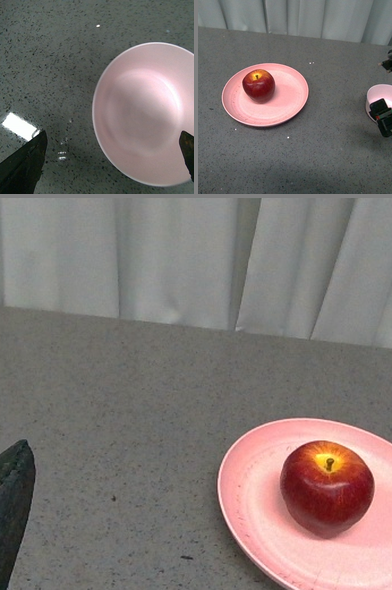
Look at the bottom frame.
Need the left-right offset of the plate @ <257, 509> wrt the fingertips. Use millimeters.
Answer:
Right by 69 millimeters
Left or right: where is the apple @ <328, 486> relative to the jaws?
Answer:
Right
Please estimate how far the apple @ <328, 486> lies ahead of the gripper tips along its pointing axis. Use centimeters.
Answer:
Roughly 20.6 centimeters
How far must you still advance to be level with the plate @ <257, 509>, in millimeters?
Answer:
Roughly 238 millimeters
